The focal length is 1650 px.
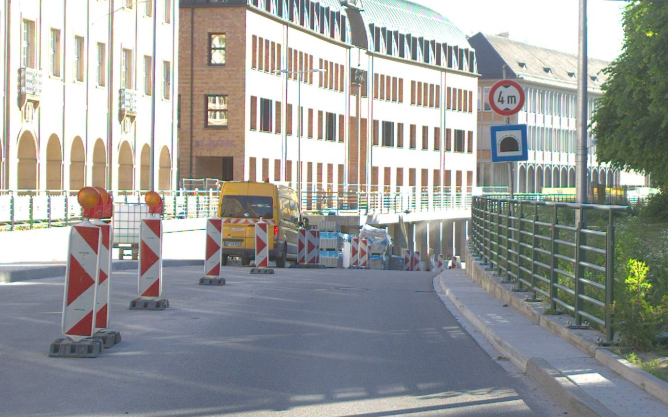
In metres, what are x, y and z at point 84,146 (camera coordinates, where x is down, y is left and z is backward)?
(-2.70, 10.88, -72.06)

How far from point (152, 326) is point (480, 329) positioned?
383cm

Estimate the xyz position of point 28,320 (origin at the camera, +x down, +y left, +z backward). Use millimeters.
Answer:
(1262, 3446, -18641)

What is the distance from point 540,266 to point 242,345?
789 cm

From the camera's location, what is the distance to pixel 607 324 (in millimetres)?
17577

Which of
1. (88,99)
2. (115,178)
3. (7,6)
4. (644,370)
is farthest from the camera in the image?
(115,178)

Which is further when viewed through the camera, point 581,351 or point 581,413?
point 581,351

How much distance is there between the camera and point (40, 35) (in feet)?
219

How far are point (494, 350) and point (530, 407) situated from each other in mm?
4510

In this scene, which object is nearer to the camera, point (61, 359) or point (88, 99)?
point (61, 359)

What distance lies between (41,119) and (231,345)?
51248mm

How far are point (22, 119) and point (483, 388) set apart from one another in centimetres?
5311

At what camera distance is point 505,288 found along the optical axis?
84.5 ft

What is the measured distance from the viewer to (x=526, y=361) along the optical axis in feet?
50.0

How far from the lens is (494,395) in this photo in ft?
42.3

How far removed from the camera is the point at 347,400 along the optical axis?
1234 centimetres

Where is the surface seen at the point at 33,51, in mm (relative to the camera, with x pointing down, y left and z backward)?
(-6175, 11896, -65365)

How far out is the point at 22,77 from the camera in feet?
211

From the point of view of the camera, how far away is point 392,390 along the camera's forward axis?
43.2 ft

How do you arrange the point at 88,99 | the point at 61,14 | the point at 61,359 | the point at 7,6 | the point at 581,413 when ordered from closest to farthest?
the point at 581,413 < the point at 61,359 < the point at 7,6 < the point at 61,14 < the point at 88,99

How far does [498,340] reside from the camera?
18127mm

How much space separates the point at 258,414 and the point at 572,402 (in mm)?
2379

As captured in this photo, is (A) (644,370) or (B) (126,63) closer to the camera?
(A) (644,370)
